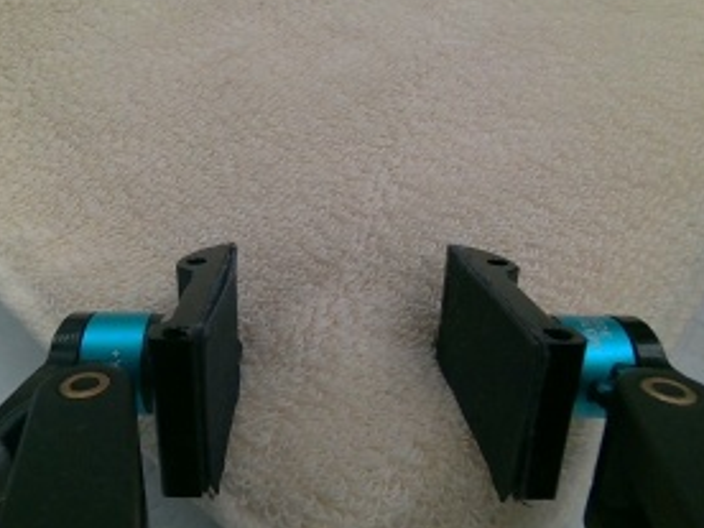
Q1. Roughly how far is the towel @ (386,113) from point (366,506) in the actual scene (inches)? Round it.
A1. My estimate is 3 in.

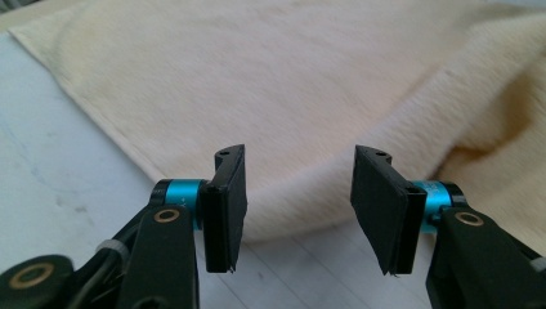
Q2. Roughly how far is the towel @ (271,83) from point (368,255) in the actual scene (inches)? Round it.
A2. My estimate is 5 in.

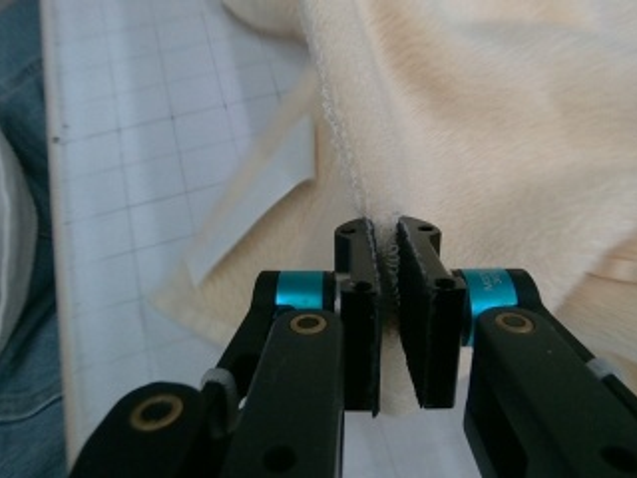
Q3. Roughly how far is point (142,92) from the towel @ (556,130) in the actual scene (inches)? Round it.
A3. My estimate is 7 in.

